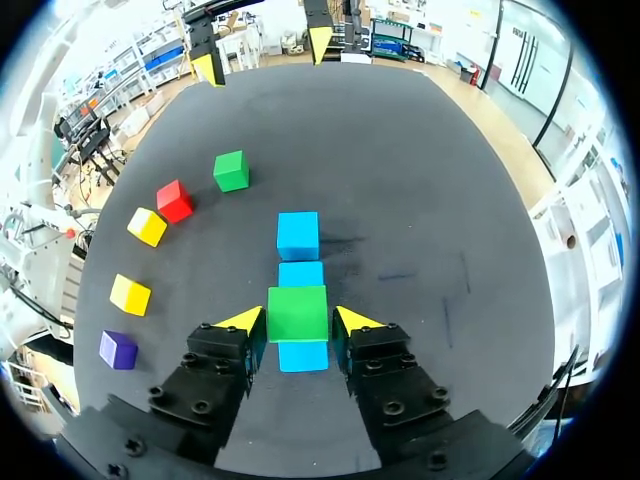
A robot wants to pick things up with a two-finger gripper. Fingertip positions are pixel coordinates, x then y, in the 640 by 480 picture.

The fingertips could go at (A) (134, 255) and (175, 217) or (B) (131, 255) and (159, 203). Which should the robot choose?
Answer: B

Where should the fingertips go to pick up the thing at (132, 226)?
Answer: [[144, 265], [159, 202]]

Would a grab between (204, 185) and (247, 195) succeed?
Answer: No

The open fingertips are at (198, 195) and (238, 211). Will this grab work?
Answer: No

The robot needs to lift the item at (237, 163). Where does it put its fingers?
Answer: [[212, 181], [257, 170]]

